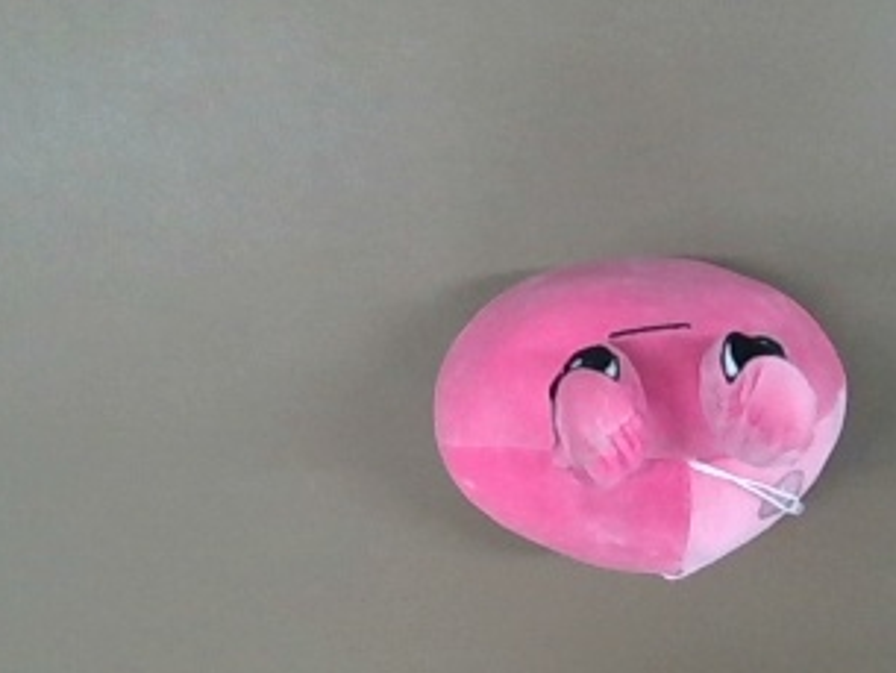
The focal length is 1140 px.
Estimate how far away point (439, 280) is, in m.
0.607
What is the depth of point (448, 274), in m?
0.606
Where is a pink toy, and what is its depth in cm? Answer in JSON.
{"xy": [638, 409], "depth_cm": 42.6}
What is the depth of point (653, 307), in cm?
48.5
